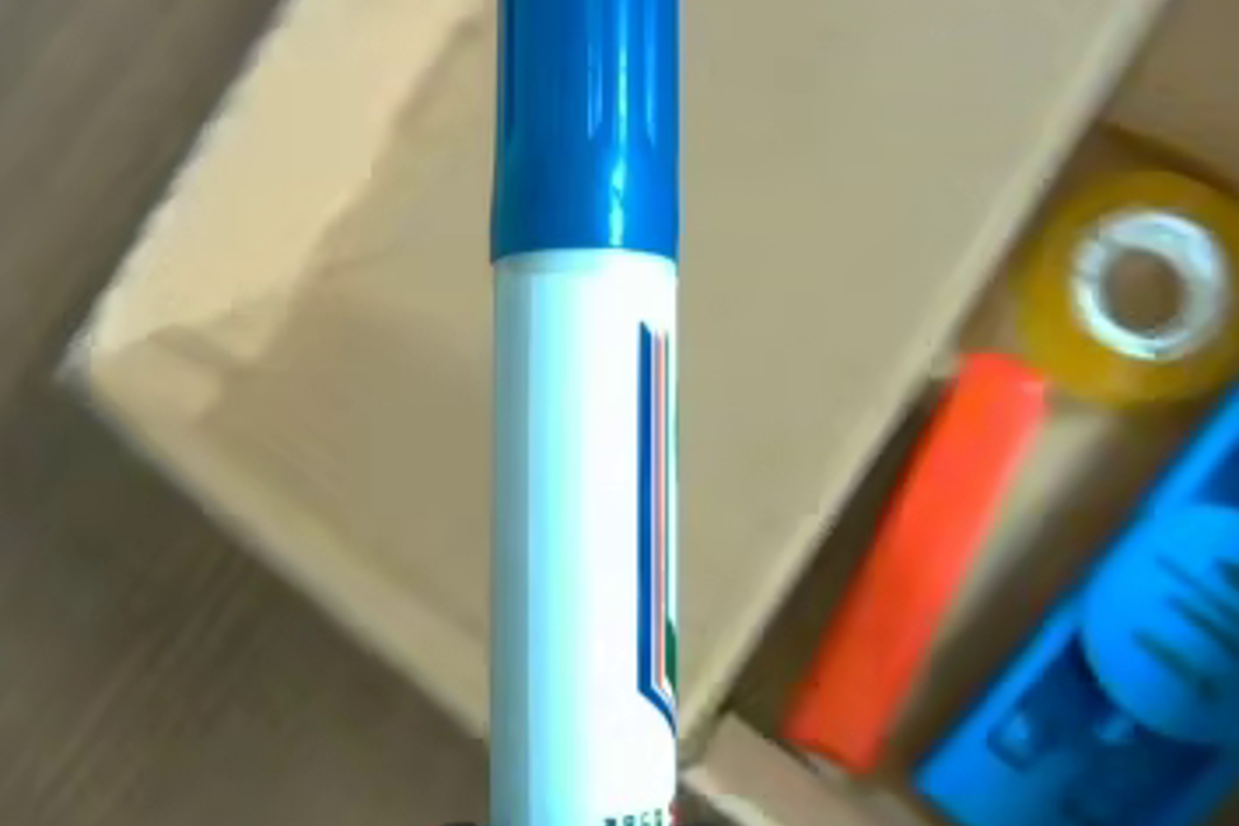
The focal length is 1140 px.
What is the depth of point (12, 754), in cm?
33.9
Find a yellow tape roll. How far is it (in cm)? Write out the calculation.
Location: (1149, 292)
Edge pixels: (1148, 173), (1148, 400)
Apparent size = 400 − 173 = 227 px
Real size ≈ 5.6 cm
Distance from the camera = focal length × real size / apparent size = 1140 × 5.6 / 227 = 28.1 cm
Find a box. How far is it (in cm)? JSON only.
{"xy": [981, 1], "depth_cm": 21.3}
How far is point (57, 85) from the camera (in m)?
0.354
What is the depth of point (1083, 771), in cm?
27.3
